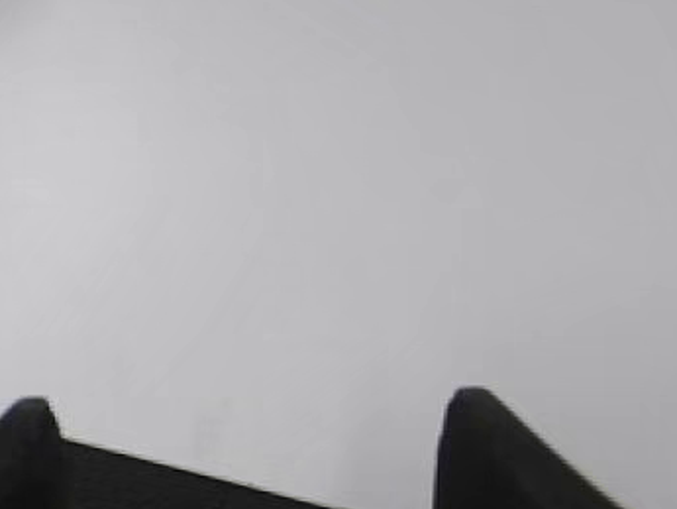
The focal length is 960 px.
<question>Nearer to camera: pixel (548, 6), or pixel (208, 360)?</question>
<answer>pixel (208, 360)</answer>
